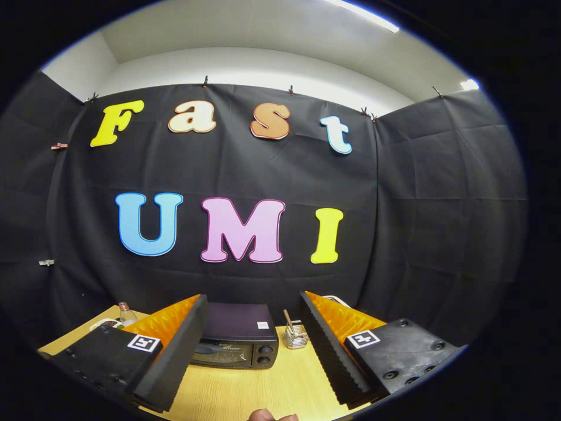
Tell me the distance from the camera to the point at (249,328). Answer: 46.8 cm
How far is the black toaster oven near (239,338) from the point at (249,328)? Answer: 6.8 cm
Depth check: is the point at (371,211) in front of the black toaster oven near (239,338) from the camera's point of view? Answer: no
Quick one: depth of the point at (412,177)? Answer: 87.3 cm
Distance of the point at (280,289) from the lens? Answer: 83.0 cm
